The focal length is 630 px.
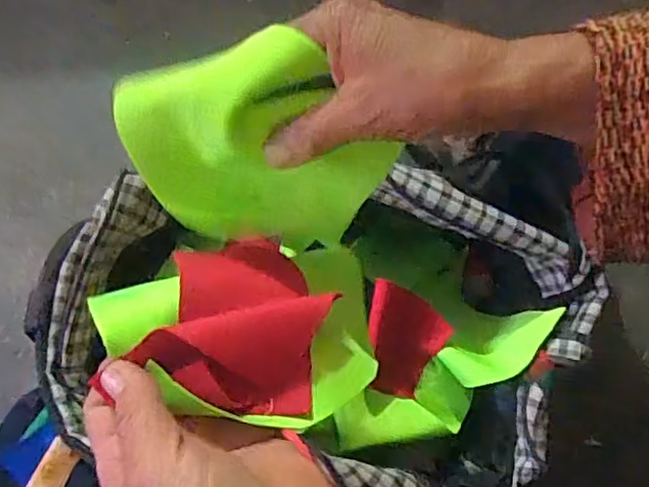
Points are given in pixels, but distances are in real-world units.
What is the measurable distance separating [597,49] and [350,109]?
0.343 ft

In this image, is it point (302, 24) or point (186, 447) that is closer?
point (186, 447)

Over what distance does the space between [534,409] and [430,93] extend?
35.5 cm

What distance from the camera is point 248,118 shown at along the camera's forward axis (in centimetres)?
28.9

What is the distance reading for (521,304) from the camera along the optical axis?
2.159ft

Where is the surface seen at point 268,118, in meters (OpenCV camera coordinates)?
(-0.026, -0.058, 0.292)

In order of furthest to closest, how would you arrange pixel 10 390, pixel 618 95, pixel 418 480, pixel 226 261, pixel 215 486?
pixel 10 390 → pixel 418 480 → pixel 226 261 → pixel 618 95 → pixel 215 486

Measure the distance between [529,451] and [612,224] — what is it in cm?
29.2

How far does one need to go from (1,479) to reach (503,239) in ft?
1.718

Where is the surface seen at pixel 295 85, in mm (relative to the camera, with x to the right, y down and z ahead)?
(-13, -72, 286)

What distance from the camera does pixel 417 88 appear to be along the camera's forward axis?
262mm

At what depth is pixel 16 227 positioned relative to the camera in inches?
28.38

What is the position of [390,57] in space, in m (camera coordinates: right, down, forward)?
(0.028, -0.078, 0.265)

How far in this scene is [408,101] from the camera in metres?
0.264

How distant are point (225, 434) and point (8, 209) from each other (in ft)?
1.881

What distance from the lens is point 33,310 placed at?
0.510 metres

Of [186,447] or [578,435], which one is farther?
[578,435]

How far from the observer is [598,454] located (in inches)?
27.28

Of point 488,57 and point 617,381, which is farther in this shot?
point 617,381

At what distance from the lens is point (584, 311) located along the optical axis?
0.542 m

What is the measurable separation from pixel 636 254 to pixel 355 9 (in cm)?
18.5

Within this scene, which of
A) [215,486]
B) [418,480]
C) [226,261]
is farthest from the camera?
[418,480]

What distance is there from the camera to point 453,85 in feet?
0.852
